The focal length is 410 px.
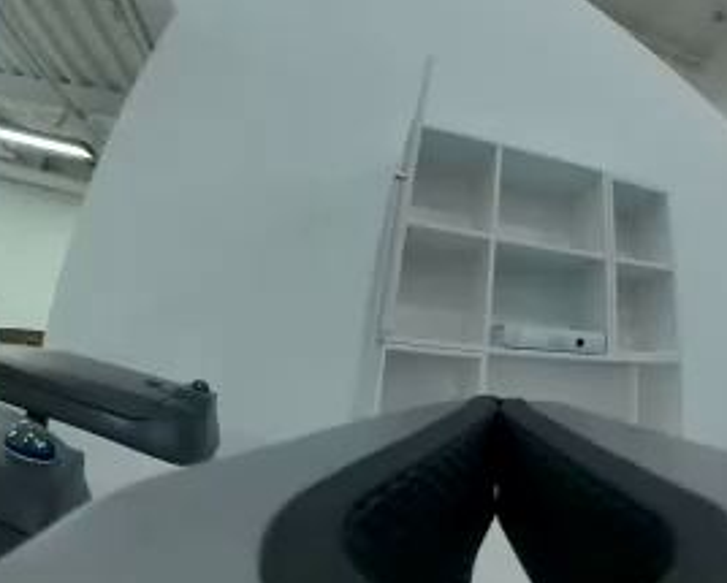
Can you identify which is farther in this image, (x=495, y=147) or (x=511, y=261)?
(x=511, y=261)

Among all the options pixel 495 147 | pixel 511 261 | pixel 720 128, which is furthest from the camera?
pixel 720 128

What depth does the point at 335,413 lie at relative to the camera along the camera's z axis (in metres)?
1.28

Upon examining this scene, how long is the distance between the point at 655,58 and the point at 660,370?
66.09 inches

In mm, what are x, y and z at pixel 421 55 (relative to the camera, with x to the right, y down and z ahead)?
(196, -943, 1467)

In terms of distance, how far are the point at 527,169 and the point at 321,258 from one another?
0.75 metres

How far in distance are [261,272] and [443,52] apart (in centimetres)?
111.1

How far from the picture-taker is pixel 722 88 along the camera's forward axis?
3750 mm

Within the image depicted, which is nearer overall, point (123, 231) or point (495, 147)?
point (495, 147)

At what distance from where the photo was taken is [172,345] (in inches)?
50.51

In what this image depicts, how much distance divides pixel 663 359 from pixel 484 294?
65.9cm

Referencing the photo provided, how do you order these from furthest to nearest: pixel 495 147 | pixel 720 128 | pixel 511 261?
pixel 720 128 > pixel 511 261 > pixel 495 147

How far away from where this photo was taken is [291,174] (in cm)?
137.0

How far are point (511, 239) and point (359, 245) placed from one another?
0.49 m

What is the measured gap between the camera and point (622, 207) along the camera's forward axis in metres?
1.30

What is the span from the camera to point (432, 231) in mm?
1110

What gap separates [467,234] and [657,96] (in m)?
1.48

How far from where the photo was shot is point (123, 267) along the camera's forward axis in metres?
1.30

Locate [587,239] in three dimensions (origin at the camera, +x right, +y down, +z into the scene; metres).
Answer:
(0.752, -0.157, 1.245)

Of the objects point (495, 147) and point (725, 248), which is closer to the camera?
point (495, 147)

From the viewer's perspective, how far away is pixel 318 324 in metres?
1.31

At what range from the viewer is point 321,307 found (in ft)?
4.33

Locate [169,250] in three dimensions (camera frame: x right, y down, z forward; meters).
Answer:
(-0.616, -0.111, 1.317)
